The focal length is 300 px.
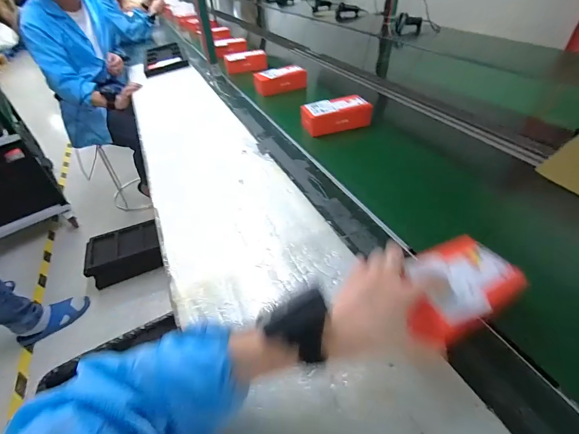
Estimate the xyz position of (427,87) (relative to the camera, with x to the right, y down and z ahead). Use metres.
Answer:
(0.688, -0.647, 1.536)

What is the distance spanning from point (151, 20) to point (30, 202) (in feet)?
4.51

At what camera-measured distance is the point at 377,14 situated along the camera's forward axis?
2.06m

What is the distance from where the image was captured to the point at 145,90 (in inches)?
50.80

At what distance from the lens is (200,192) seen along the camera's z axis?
68.1 cm

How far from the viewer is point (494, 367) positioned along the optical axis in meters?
0.37

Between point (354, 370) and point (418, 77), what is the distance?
1.57 m

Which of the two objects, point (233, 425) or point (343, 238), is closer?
point (233, 425)

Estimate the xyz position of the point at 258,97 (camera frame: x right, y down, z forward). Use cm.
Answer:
(-11.5, -44.7, 113.6)

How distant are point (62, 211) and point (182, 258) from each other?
5.184 ft

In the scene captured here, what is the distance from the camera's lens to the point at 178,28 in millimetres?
2335

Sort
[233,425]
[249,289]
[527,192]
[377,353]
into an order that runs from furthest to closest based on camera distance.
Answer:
[527,192] → [249,289] → [377,353] → [233,425]

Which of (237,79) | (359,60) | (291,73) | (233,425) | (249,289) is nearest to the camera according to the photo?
(233,425)

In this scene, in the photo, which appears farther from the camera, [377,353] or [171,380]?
[377,353]

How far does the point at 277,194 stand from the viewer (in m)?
0.66

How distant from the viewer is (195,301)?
490 millimetres

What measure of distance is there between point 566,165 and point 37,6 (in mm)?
1846

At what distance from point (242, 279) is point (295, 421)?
0.22 metres

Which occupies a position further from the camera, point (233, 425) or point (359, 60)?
point (359, 60)

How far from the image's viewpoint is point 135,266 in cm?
137.6

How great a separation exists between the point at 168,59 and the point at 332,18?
138.4cm

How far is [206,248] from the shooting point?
0.57 m

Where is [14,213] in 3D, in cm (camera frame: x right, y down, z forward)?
(-142.5, -1.9, 152.9)
